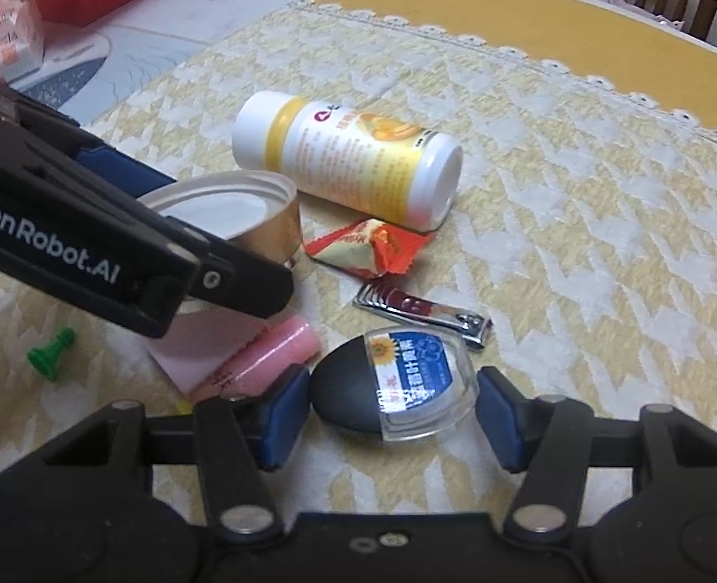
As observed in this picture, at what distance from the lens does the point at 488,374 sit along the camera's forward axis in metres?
0.129

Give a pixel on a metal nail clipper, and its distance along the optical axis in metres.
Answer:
(426, 315), 0.198 metres

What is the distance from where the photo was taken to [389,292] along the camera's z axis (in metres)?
0.208

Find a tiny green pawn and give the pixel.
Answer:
(49,352)

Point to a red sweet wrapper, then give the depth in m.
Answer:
(368, 246), 0.199 m

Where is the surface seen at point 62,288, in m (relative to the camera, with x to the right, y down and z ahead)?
(-0.058, 0.000, 0.084)

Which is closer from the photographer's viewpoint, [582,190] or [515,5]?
[582,190]

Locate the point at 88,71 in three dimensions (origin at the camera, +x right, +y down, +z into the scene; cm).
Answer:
(-25.5, -19.7, 37.9)

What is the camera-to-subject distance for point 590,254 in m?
0.218

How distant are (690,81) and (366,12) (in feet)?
0.943

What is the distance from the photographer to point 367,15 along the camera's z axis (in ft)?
1.254

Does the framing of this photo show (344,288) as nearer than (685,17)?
Yes

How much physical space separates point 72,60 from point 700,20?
3.237 feet

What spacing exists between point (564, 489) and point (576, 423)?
2.5cm

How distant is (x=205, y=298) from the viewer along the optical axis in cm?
13.0

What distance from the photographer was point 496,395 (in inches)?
4.58

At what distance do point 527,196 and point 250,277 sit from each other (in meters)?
0.161

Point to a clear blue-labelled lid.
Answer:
(393, 385)

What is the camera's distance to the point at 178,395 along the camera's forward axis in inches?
7.38

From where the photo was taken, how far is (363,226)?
205mm

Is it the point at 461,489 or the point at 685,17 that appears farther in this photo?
the point at 685,17
